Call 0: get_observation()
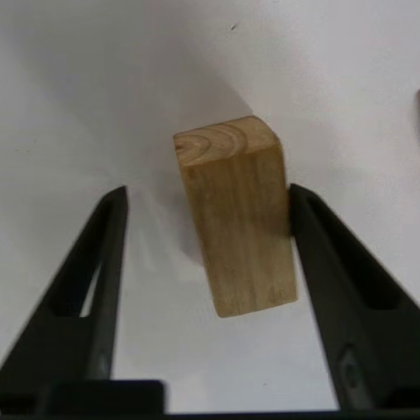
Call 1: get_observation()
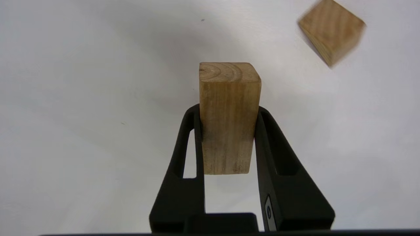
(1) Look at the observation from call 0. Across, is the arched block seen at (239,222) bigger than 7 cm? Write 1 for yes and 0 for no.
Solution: 0
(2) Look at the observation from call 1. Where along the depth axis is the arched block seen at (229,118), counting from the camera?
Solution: It's about 10.7 cm away.
